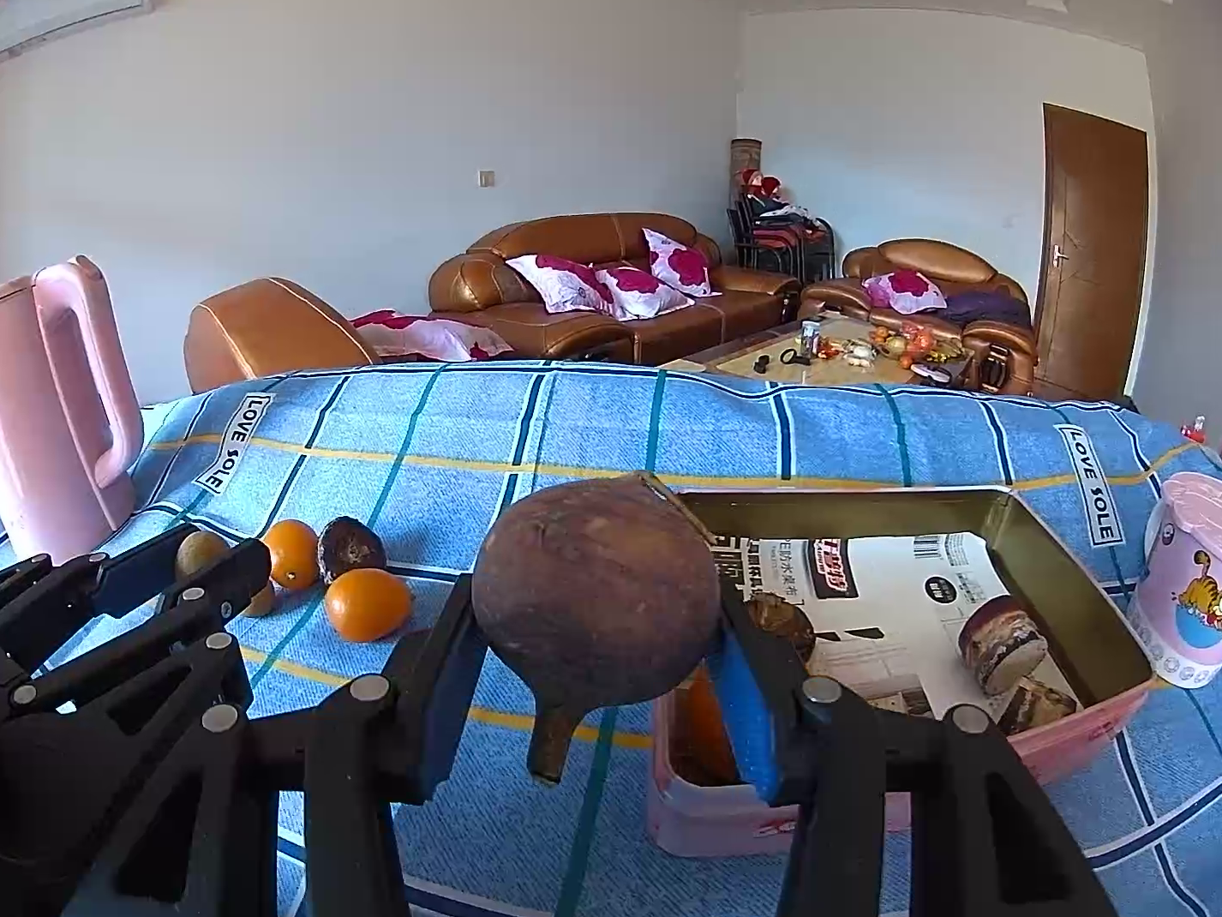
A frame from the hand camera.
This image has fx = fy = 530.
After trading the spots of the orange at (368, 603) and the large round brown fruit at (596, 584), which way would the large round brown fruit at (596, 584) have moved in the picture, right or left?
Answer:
left
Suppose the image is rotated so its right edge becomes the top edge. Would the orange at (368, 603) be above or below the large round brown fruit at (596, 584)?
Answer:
below
